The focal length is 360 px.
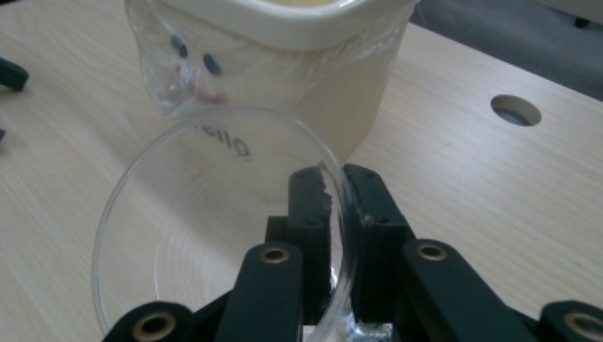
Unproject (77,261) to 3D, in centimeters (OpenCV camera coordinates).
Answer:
(-14.7, 5.9, 23.2)

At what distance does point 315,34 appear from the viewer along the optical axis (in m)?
0.16

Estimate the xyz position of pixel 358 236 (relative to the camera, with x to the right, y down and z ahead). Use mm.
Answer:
(13, 15, 81)

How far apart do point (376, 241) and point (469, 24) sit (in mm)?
2048

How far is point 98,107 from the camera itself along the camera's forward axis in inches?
12.89

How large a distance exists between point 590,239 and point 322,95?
236mm

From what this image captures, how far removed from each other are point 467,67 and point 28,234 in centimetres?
44.3

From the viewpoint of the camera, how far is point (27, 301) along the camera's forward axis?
21.4cm

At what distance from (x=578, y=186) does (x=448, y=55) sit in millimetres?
202

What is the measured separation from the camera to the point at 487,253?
25.6 centimetres

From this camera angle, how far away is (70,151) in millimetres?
291

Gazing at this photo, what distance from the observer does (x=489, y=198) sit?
0.944 feet

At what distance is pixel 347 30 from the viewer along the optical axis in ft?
0.56

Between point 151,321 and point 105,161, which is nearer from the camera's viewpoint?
point 151,321

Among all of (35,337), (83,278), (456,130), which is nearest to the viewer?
(35,337)

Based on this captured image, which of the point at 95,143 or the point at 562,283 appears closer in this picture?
the point at 562,283

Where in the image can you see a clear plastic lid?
[194,219]

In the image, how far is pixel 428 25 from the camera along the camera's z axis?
5.774ft
